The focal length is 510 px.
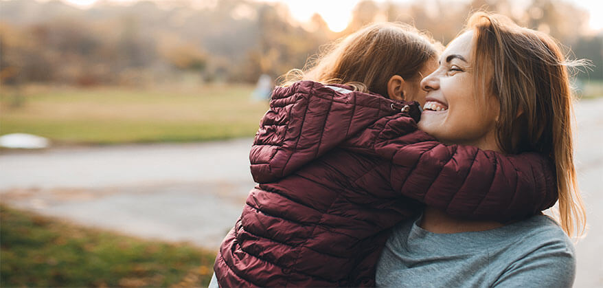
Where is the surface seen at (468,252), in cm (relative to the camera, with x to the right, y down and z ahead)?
(43, 28, 132)

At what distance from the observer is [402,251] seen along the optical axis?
144 cm

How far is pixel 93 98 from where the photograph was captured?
16.4 metres

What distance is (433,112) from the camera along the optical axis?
1.45 m

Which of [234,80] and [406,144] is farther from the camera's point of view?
[234,80]

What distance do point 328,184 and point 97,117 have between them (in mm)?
14895

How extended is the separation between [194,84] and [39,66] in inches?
232

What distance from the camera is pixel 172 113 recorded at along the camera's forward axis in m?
16.7

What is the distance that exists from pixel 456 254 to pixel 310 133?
1.63 ft

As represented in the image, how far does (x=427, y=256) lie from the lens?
138cm

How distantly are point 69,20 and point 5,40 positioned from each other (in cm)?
279

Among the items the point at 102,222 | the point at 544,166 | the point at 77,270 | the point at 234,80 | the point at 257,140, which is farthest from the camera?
the point at 234,80

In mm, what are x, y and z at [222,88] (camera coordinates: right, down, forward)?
(-3130, -2214, 20344)

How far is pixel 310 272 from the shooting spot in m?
1.34

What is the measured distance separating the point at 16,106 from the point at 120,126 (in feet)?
8.83

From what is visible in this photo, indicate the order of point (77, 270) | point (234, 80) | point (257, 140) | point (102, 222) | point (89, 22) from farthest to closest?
point (234, 80) → point (89, 22) → point (102, 222) → point (77, 270) → point (257, 140)

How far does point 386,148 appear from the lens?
1.33m

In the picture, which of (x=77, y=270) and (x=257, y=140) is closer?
(x=257, y=140)

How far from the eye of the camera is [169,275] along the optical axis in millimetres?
4273

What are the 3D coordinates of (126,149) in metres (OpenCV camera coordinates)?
(-3.87, 0.12, 11.31)

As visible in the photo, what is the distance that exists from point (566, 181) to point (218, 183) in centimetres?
688

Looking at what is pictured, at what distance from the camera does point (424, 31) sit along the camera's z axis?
212 cm
